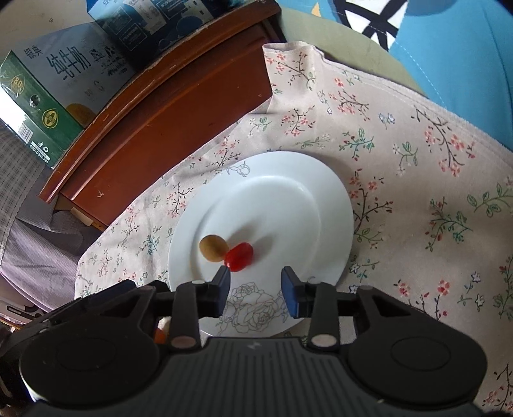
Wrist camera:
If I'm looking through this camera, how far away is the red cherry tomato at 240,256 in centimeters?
As far as I can tell, the red cherry tomato at 240,256 is 21.7 centimeters from the camera.

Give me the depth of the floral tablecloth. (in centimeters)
In camera coordinates, the floral tablecloth has a depth of 15.3 centimeters.

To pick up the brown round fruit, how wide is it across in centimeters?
The span of the brown round fruit from edge to edge is 2.8 centimeters.

